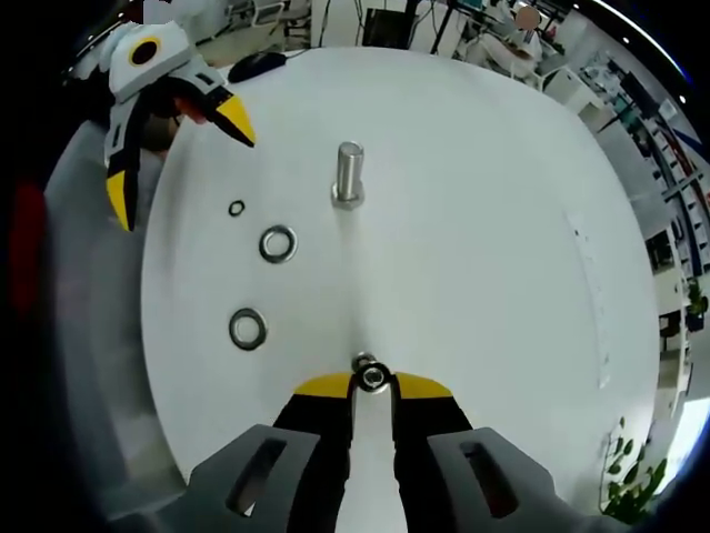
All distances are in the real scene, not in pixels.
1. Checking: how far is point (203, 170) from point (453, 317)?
roughly 31.2 centimeters
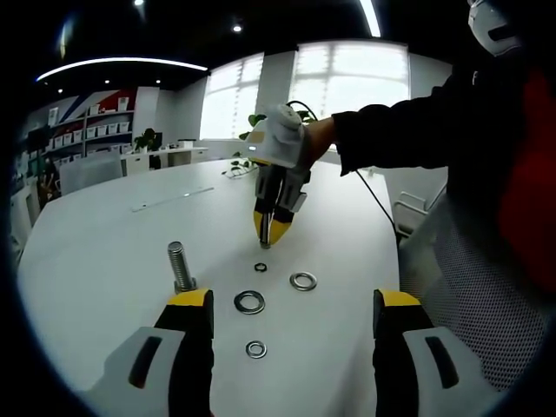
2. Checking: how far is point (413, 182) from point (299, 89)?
roughly 215.3 centimeters
